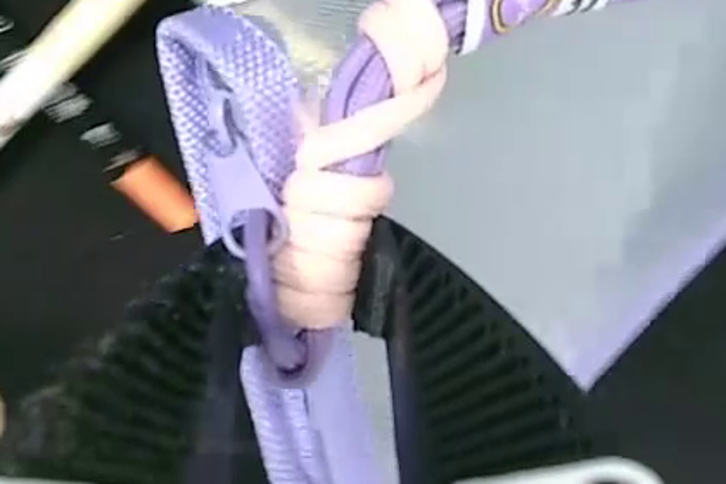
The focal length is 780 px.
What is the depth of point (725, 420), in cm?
32.2
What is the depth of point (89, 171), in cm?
24.6
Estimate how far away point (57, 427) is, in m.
0.082
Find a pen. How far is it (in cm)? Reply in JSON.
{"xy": [99, 11], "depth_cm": 21.6}
